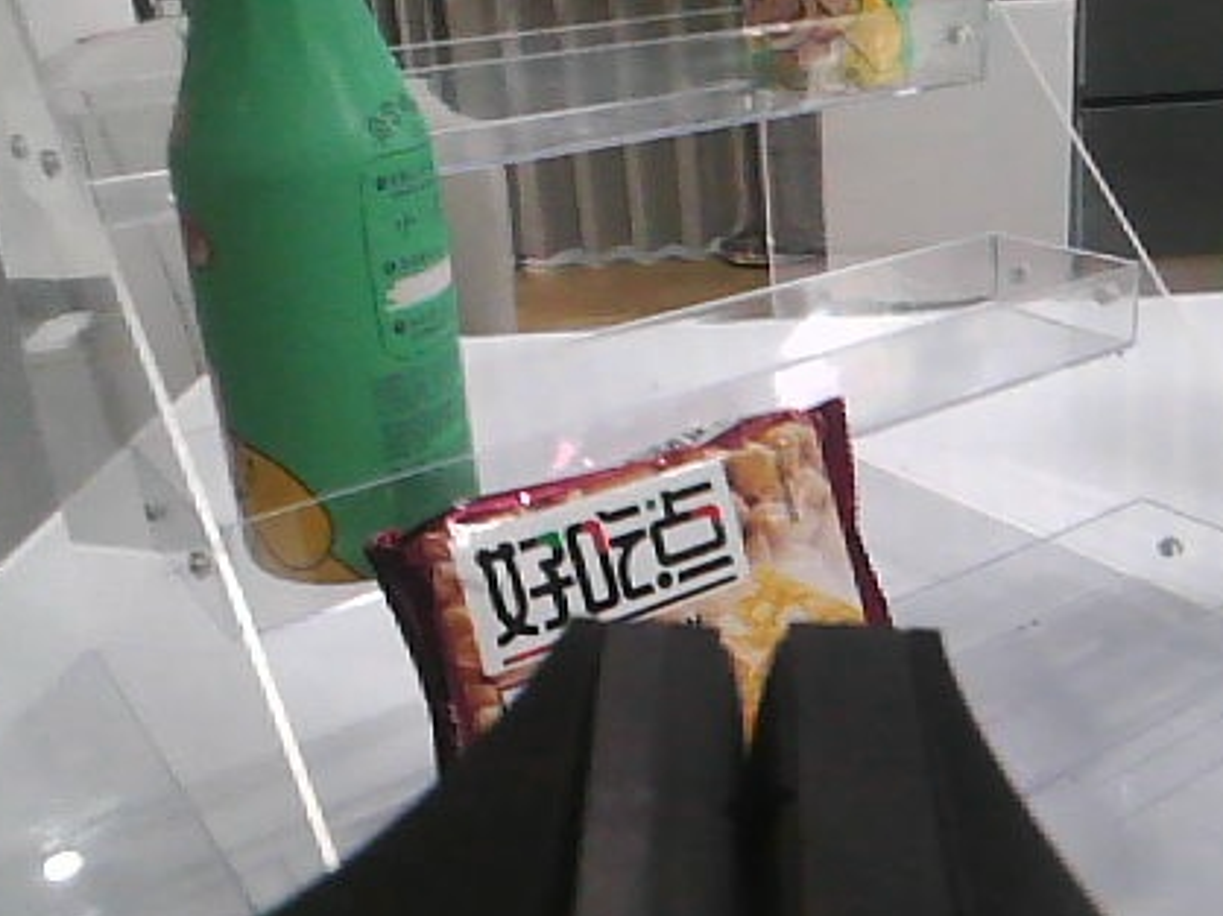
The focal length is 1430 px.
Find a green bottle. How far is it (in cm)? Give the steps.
Position in the image: (299, 156)
Endpoints: (173, 188), (429, 140)
Size in pixels = √((429 − 173)² + (188 − 140)²) = 260 px
Actual size ≈ 6.3 cm
Depth = focal length × actual size / size in pixels = 1430 × 6.3 / 260 = 34.6 cm
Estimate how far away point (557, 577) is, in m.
0.361
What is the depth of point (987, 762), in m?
0.096
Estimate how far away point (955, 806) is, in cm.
9.0
